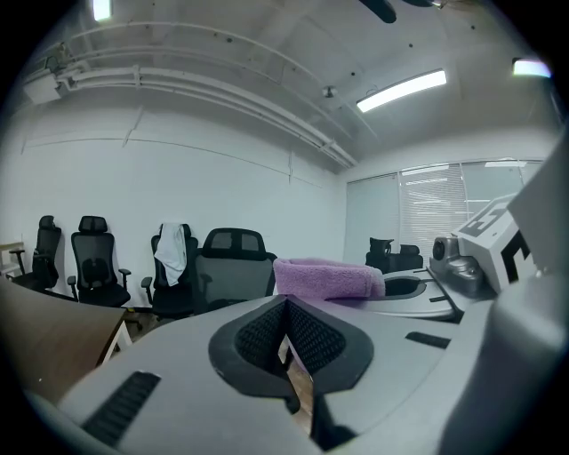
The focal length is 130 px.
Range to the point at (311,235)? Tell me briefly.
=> The point at (311,235) sits 8.2ft from the camera.
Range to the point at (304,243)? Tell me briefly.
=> The point at (304,243) sits 7.9ft from the camera.
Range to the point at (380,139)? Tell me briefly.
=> The point at (380,139) sits 6.6ft from the camera.
